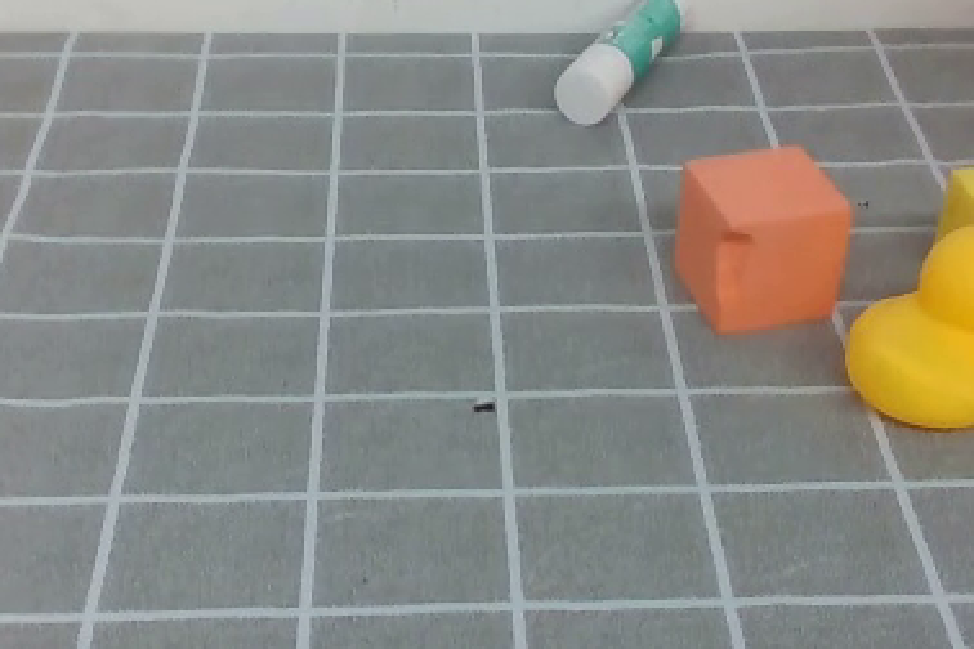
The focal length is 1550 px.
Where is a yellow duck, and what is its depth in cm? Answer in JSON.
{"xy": [939, 356], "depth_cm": 40.2}
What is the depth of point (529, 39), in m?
0.587
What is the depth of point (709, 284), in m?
0.443
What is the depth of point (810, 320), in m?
0.449
